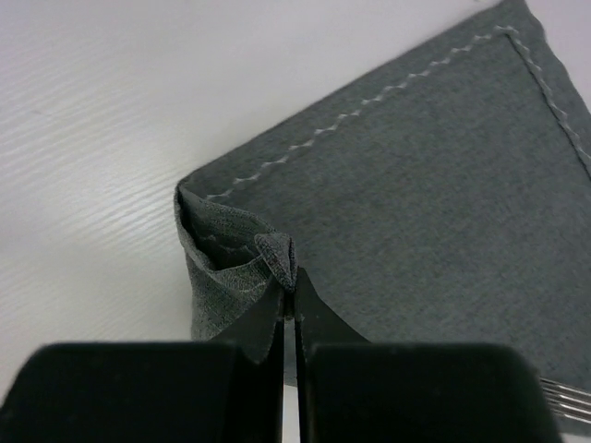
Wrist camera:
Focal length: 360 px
Input: Is the spot at (247, 124) less than 11 centimeters away from where the picture was taken? Write 1 for yes and 0 for no.
Output: 0
Input: Is the spot at (487, 147) less than 70 centimeters away from where the picture was taken? Write 1 for yes and 0 for no.
Output: 1
Input: Is the spot at (266, 320) less than 16 centimeters away from where the picture was taken? Write 1 for yes and 0 for no.
Output: 1
Input: Is the spot at (571, 416) less than 20 centimeters away from where the picture was taken? Write 1 for yes and 0 for no.
Output: 0
Input: Is the spot at (567, 306) less than 16 centimeters away from where the picture was taken? Write 1 for yes and 0 for no.
Output: 0
Input: Is the spot at (432, 184) less than 13 centimeters away from where the picture was taken? Write 1 for yes and 0 for no.
Output: 0
